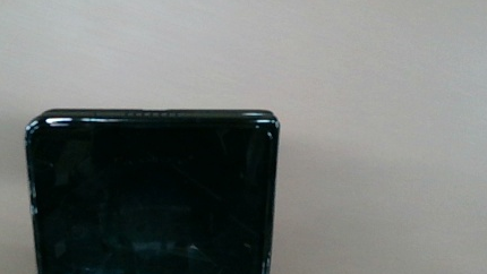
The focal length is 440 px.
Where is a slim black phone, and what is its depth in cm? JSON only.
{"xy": [153, 200], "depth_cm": 13.9}
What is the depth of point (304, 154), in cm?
23.9
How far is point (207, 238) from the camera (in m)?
0.139
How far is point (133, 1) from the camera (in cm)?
22.1
